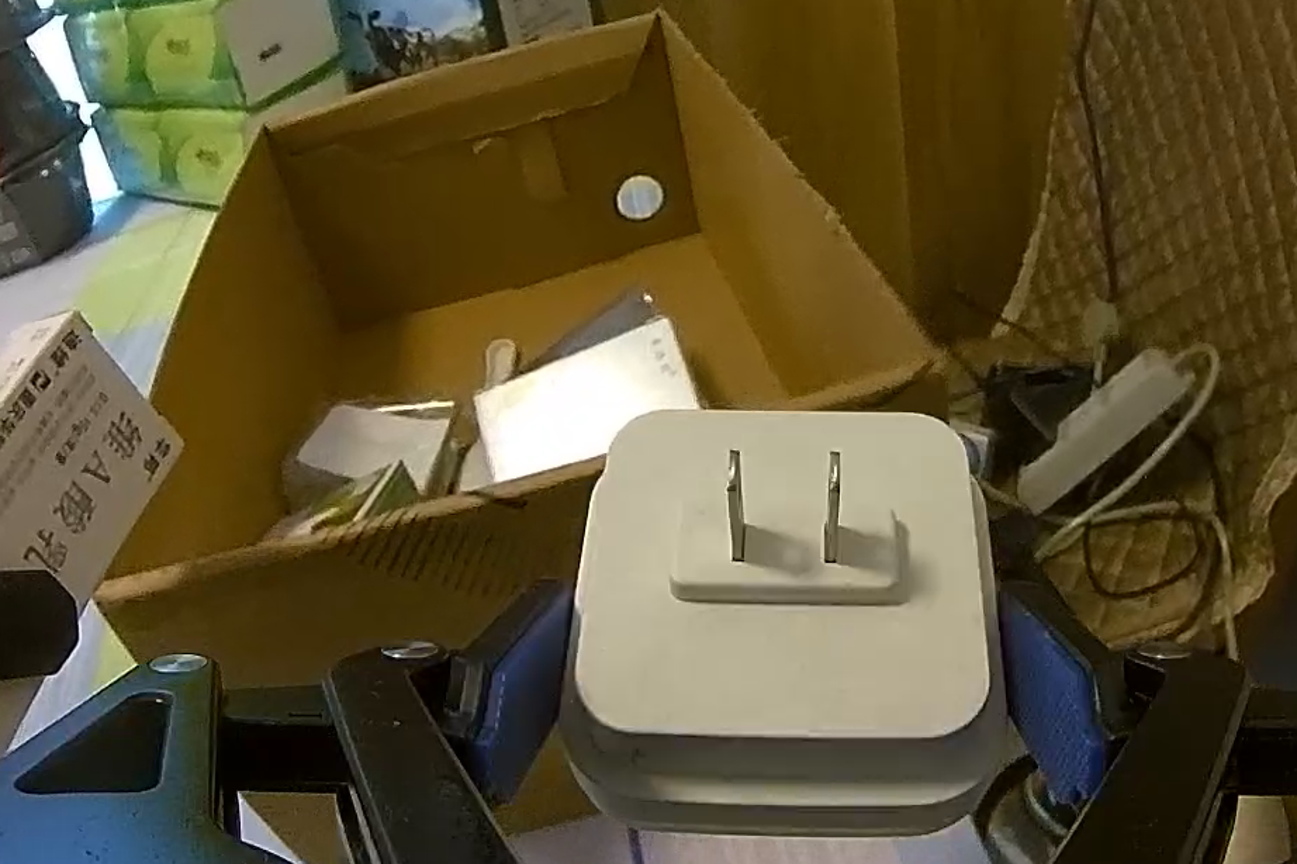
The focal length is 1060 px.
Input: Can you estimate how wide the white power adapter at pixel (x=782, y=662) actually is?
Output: About 5.1 cm
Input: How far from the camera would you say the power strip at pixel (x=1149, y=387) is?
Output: About 75.8 cm
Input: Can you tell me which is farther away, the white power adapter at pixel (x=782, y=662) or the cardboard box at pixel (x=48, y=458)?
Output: The cardboard box
